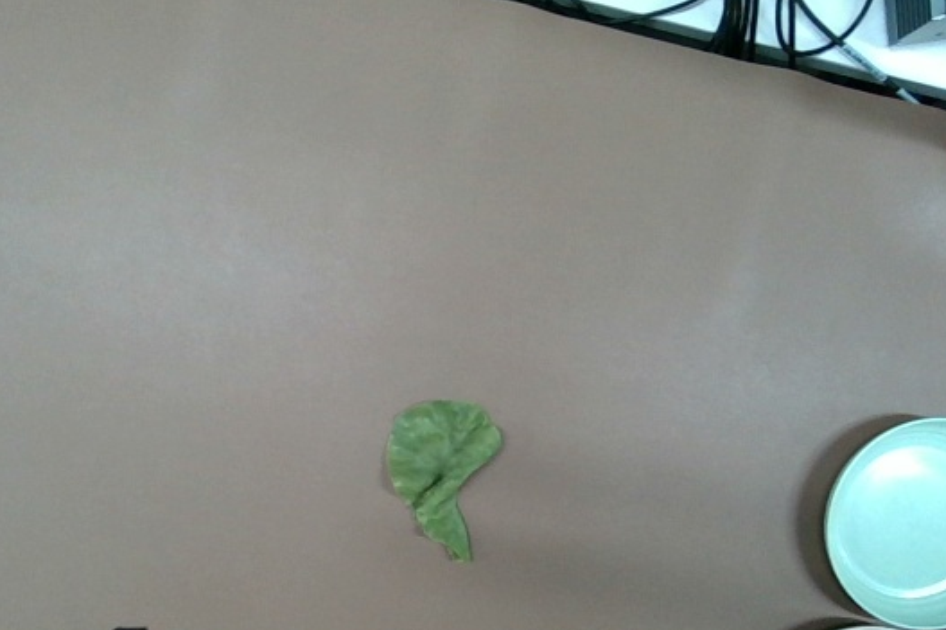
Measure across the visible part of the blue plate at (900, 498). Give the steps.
Actual size: about 18.7 cm
Edges: (897, 426), (897, 625)
Size in pixels = 625 - 426 = 199 px
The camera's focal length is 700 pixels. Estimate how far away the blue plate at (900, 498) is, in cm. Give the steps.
Distance = focal length * actual size / size in pixels = 700 * 18.7 / 199 = 65.8 cm
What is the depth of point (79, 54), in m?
0.608
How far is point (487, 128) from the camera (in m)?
0.624
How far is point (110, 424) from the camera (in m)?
0.630
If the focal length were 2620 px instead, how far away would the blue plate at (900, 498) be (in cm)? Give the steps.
Distance = focal length * actual size / size in pixels = 2620 * 18.7 / 199 = 246.2 cm
